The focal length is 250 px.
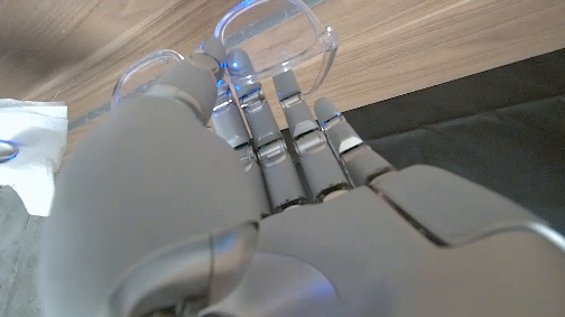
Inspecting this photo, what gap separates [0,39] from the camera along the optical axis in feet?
0.946

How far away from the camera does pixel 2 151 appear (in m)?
0.183

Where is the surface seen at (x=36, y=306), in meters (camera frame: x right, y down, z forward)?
(-0.606, 0.335, 0.566)

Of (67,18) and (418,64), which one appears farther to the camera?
(418,64)

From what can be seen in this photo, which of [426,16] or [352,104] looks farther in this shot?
[352,104]

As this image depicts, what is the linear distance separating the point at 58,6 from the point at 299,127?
0.336 meters

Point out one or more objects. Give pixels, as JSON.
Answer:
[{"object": "clear lenses", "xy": [268, 33]}]

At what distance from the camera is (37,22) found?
0.274 metres

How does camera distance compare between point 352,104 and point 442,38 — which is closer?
point 442,38

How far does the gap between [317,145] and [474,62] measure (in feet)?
1.451

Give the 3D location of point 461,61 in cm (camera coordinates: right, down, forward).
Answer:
(28.0, -14.2, 42.2)

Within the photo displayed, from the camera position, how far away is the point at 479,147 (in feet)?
1.278

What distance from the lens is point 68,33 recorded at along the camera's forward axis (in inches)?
11.50

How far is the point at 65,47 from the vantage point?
1.023 ft

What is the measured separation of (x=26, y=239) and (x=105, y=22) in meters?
0.611

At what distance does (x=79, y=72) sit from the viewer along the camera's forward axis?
0.354 metres

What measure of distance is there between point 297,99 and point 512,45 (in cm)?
44.1

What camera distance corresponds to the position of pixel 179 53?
342 mm
